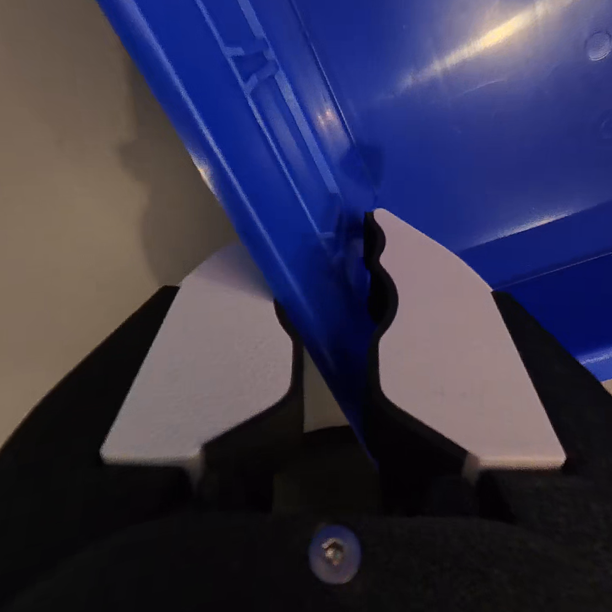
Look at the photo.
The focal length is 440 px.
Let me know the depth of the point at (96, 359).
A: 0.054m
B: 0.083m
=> B
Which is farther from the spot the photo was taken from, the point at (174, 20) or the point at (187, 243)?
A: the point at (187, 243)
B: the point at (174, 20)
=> A
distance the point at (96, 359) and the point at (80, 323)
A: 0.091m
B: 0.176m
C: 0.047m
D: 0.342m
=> B
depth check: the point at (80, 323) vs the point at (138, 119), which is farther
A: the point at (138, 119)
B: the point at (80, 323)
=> B
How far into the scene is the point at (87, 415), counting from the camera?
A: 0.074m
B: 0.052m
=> A
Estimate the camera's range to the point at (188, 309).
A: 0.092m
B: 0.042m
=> A
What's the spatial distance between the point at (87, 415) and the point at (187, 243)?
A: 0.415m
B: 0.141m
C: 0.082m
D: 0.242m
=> B
